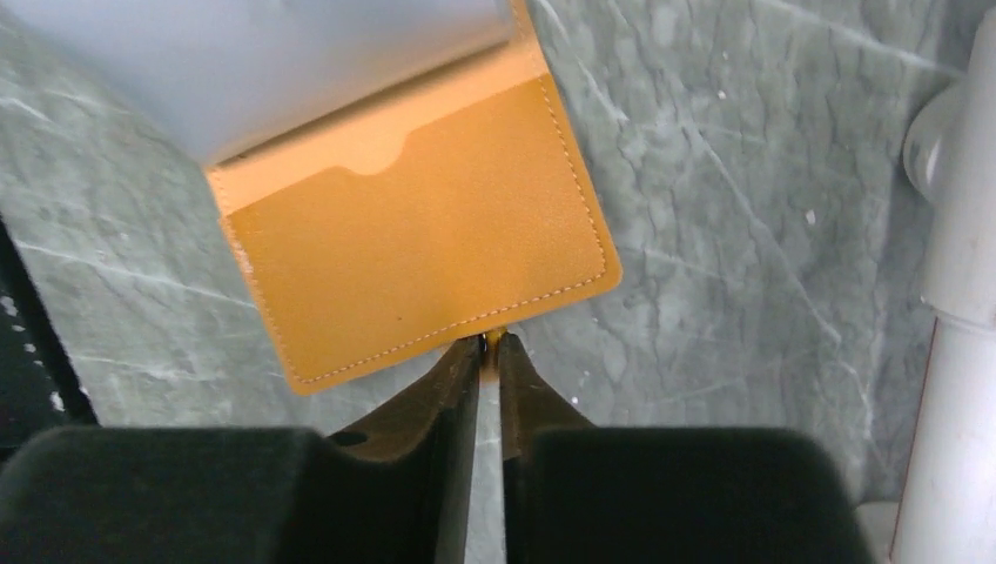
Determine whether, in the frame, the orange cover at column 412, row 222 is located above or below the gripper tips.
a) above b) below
a

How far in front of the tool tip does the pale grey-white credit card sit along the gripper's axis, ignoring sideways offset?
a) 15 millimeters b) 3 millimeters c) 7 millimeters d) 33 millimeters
d

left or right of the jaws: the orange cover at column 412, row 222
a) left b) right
a

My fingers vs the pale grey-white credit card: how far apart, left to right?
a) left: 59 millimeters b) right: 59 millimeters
a

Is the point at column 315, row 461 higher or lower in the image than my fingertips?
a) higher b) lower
b

